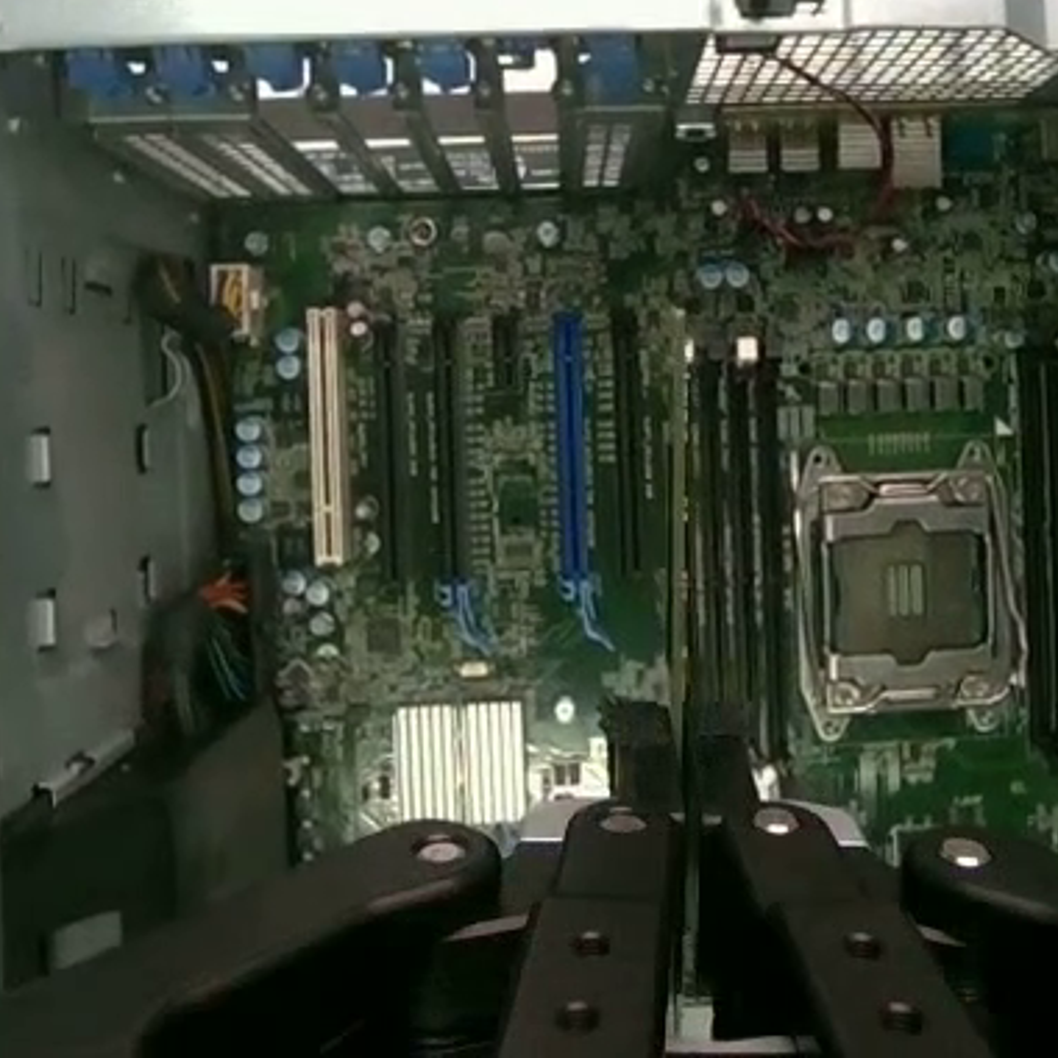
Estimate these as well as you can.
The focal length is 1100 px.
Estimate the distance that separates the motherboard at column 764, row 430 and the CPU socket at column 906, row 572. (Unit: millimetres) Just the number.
72

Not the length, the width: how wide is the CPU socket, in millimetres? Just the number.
78

